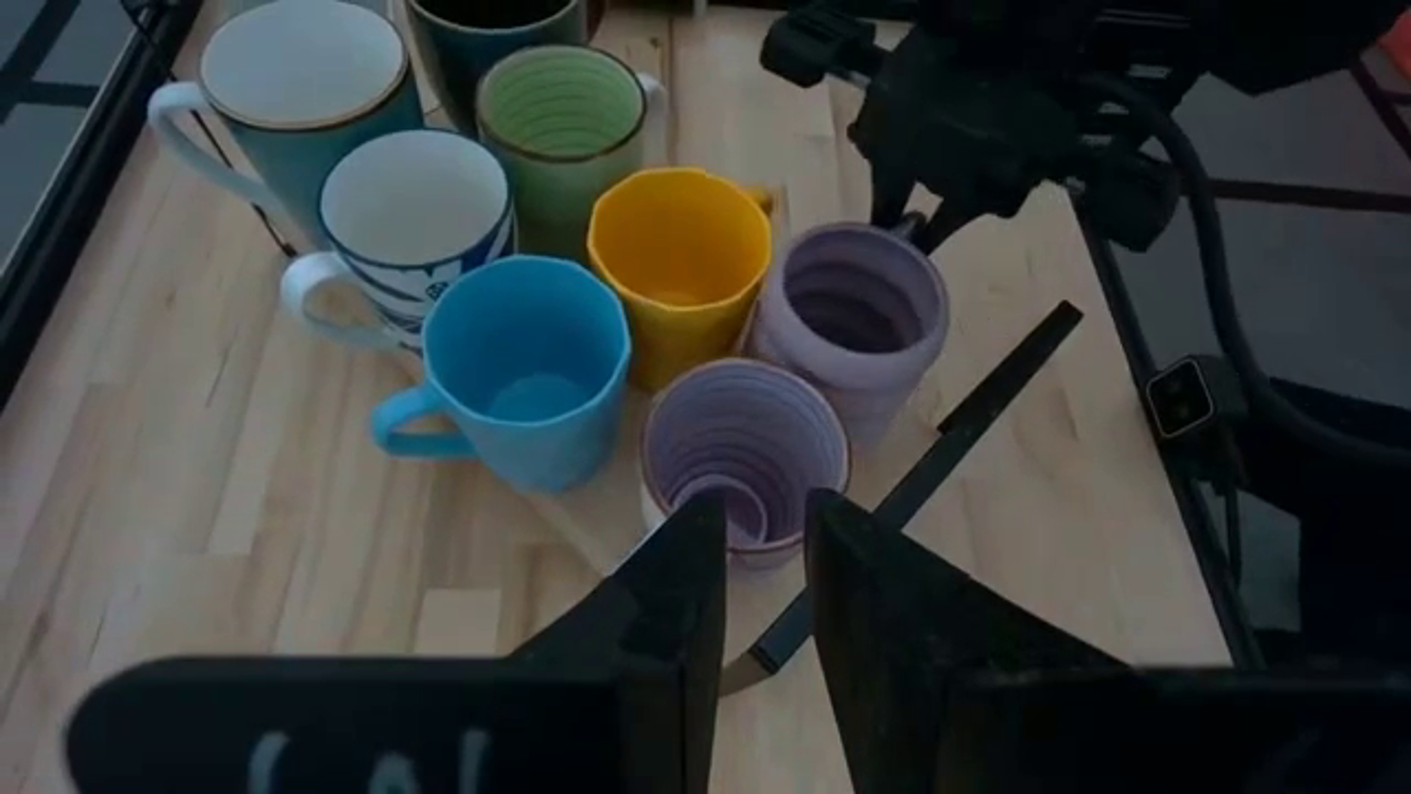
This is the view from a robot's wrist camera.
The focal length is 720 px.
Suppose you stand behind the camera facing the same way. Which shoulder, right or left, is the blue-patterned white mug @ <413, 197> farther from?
Right.
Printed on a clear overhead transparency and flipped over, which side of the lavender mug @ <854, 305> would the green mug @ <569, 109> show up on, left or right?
Right.
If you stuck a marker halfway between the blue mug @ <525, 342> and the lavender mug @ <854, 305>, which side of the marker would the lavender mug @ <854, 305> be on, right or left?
Right.
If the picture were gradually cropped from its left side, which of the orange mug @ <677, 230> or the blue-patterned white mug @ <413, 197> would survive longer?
The orange mug.
